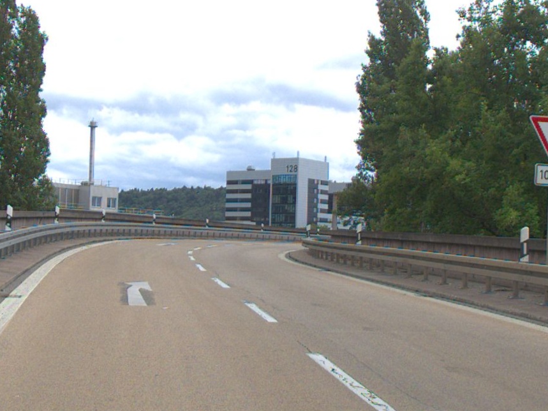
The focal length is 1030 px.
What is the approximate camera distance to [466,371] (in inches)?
387

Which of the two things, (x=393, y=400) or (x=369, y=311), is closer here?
(x=393, y=400)

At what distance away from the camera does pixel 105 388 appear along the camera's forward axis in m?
8.42

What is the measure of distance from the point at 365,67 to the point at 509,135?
29.9 m

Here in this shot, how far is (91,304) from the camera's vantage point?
15044 mm

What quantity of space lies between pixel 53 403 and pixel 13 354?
7.98 feet

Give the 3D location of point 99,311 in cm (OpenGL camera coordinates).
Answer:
(-240, -140, -1412)

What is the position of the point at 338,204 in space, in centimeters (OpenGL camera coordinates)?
(348, 4, -5602)

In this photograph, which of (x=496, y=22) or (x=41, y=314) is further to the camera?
(x=496, y=22)

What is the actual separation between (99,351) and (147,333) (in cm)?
158

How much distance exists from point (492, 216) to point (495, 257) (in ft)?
22.6

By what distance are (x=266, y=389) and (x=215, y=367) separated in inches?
46.2

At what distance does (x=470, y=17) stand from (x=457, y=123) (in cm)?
337

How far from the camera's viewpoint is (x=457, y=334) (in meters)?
13.0

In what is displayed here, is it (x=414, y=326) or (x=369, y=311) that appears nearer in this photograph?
(x=414, y=326)

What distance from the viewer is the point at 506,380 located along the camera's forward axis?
942 centimetres

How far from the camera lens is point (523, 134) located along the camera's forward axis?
26.8m

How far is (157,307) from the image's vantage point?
14883 millimetres

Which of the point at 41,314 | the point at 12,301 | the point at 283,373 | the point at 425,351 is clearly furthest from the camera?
the point at 12,301

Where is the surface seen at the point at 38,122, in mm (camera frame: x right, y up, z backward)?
(-13693, 4601, -59182)

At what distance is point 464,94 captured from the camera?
30.1m

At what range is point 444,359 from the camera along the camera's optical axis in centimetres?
1062

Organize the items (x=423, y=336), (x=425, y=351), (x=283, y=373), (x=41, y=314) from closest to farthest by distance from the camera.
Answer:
(x=283, y=373) < (x=425, y=351) < (x=423, y=336) < (x=41, y=314)
